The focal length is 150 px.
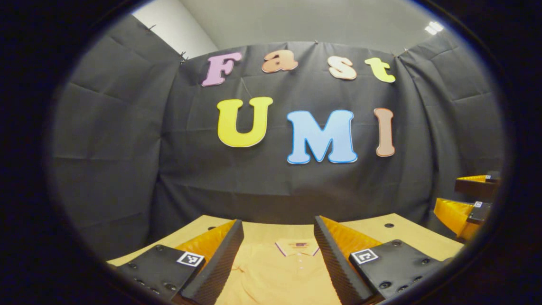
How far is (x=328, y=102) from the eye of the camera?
2.824 ft

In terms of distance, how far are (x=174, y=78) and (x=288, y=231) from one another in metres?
1.662

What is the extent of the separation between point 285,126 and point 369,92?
0.655m

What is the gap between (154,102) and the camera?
2.930ft

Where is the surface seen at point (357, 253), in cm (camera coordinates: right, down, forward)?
(5.0, 6.9, 6.0)

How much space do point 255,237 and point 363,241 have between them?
2.156 ft

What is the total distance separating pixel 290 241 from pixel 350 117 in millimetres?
824

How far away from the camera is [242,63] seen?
1012 mm

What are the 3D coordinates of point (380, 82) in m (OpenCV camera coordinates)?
(0.798, -0.587, 0.783)

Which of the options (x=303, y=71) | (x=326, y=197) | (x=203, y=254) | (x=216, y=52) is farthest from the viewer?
(x=216, y=52)

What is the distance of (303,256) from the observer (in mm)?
430

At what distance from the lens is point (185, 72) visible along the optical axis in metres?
1.097

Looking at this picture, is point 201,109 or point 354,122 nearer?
point 354,122

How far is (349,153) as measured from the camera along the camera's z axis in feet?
2.577

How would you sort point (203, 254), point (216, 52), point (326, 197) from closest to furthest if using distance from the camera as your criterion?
point (203, 254) < point (326, 197) < point (216, 52)

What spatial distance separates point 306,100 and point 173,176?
3.601ft

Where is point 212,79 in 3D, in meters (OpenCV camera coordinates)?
(-0.481, -0.669, 1.042)

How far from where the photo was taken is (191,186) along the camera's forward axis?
2.998 ft

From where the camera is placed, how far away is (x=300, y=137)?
848mm

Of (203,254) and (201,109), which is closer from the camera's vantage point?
(203,254)

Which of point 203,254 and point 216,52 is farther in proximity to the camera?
point 216,52

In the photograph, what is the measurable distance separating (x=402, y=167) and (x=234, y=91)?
1263 mm

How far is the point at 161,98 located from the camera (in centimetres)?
96.4
